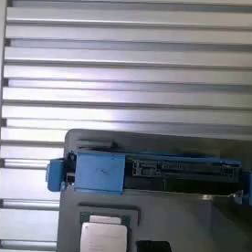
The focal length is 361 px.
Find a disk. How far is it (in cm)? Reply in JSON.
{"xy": [179, 168], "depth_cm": 19.2}
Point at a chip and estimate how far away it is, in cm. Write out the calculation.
Position in the image: (103, 242)
Opposite edges: (79, 245), (127, 249)
Apparent span = sqrt((127 - 79)^2 + (249 - 245)^2) = 48 px
Actual span: about 4.4 cm
Depth = focal length * actual span / apparent span = 361 * 4.4 / 48 = 33.1 cm
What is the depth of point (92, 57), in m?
0.354
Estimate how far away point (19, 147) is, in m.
0.352
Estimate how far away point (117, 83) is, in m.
0.352
